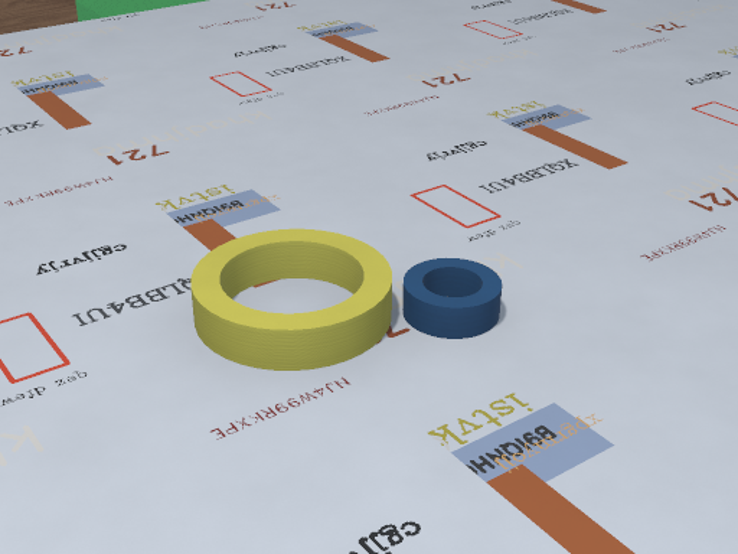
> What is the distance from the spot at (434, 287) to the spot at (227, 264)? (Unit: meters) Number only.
0.11
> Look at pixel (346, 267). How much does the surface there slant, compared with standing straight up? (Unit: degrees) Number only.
0
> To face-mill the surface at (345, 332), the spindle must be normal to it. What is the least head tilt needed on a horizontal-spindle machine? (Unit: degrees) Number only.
0
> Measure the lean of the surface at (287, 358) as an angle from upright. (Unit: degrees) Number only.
0
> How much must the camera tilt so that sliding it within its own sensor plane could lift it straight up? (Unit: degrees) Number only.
30
